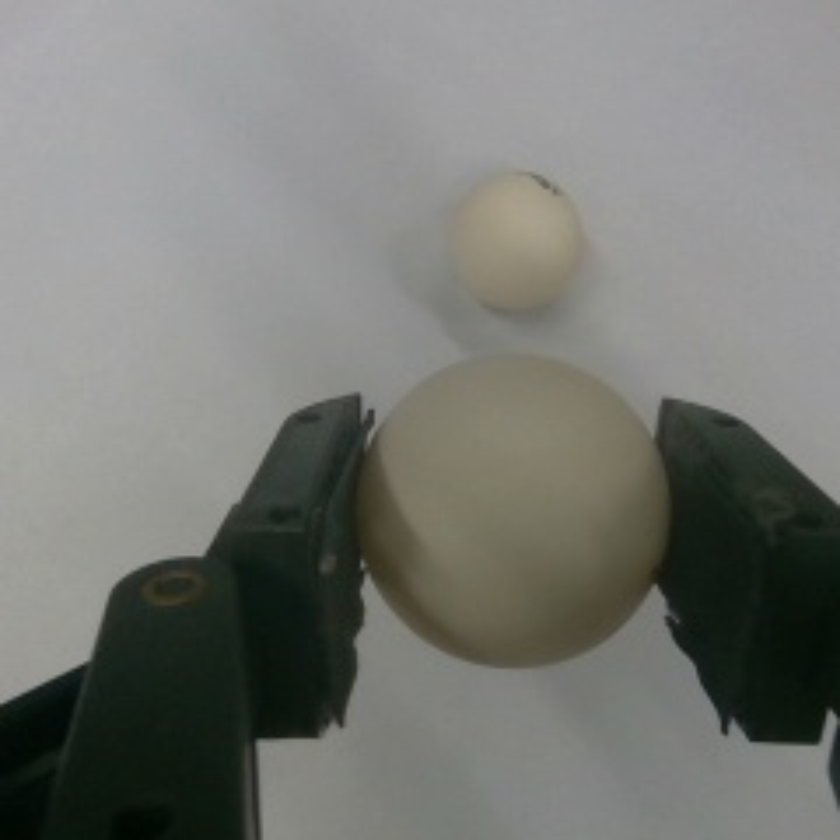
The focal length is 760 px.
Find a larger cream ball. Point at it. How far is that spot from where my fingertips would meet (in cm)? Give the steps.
Where the fingertips would meet: pixel (493, 463), depth: about 11.2 cm
Larger cream ball: pixel (509, 509), depth: about 8.6 cm
Forward = object depth - fingertip depth = 8.6 - 11.2 = -2.6 cm
Right of the fingertips: about 0.0 cm
Down from the fingertips: about 0.4 cm
Straight-line distance = sqrt(forward^2 + right^2 + down^2) = sqrt((-2.6)^2 + 0.0^2 + 0.4^2) = 2.6 cm
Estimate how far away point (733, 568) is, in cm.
7.6
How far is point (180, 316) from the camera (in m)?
0.231
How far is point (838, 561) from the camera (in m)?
0.070
